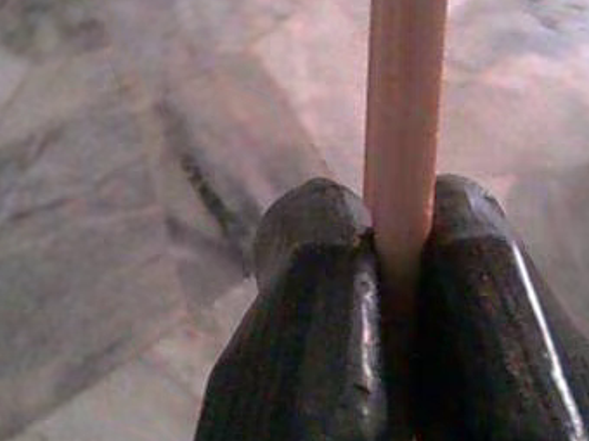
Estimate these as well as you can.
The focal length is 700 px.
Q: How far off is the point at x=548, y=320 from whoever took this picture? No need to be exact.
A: 6 cm.
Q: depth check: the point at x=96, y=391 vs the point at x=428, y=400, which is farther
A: The point at x=96, y=391.
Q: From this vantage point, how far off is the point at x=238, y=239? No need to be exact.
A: 84 cm.
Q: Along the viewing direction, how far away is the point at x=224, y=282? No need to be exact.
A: 82 cm.
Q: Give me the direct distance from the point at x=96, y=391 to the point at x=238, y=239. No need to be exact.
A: 22 cm.
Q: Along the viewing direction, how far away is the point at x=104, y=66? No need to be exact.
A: 91 cm.
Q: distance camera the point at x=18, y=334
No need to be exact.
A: 79 cm.
